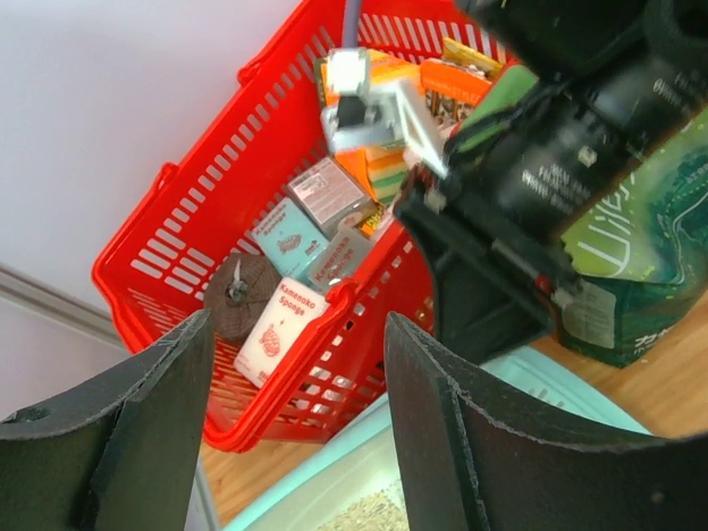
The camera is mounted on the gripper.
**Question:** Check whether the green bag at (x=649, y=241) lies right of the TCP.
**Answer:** Yes

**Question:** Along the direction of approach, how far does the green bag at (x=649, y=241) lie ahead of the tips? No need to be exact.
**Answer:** Approx. 6 inches

